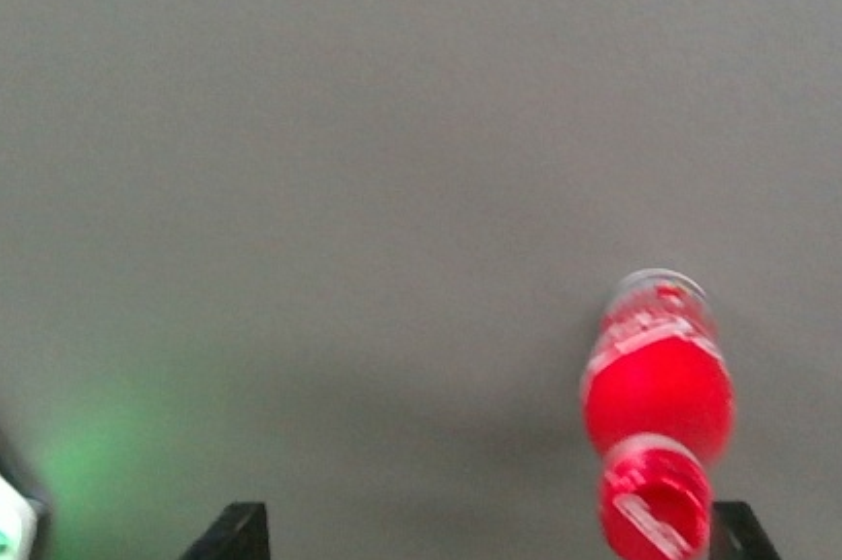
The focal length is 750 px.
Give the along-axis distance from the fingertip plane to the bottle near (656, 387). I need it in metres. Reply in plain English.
Projected onto the approach axis, the distance from the fingertips to the bottle near (656, 387) comes to 0.069 m.
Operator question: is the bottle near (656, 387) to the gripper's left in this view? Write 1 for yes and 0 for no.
0
